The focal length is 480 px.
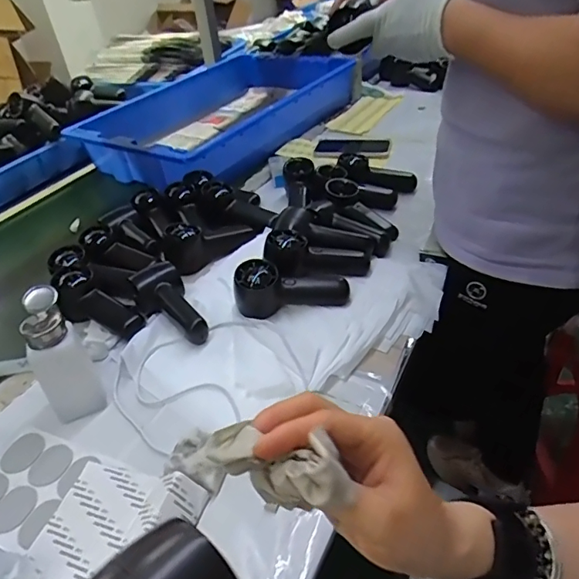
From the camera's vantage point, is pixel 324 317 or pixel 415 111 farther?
pixel 415 111

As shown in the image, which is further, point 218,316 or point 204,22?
point 204,22

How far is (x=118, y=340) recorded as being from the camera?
25.40 inches

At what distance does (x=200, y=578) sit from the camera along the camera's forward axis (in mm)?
189

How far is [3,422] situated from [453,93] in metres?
0.691

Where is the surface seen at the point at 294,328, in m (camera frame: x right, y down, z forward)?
(0.006, 0.050, 0.614)

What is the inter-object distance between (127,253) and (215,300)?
206mm

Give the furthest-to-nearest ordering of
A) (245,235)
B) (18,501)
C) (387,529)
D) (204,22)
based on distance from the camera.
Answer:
1. (204,22)
2. (245,235)
3. (18,501)
4. (387,529)

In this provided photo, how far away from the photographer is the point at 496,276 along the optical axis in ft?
2.177

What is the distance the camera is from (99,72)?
5.572ft

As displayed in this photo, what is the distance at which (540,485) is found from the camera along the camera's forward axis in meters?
1.192

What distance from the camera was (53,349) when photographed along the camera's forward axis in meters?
0.500

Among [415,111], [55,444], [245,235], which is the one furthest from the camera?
[415,111]

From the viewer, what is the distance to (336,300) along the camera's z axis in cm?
63.8

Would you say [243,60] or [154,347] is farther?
[243,60]

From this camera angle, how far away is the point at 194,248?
76.4 centimetres

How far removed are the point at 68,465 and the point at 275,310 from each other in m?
0.300

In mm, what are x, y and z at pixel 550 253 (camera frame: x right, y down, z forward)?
(346, -48, 638)

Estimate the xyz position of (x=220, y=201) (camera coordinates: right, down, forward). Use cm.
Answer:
(-12.5, -15.9, 86.7)

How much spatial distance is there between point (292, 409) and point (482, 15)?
0.533 metres

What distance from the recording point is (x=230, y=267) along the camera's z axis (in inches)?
29.45

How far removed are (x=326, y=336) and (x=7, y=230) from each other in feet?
3.483

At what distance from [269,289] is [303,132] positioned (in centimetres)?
74.4
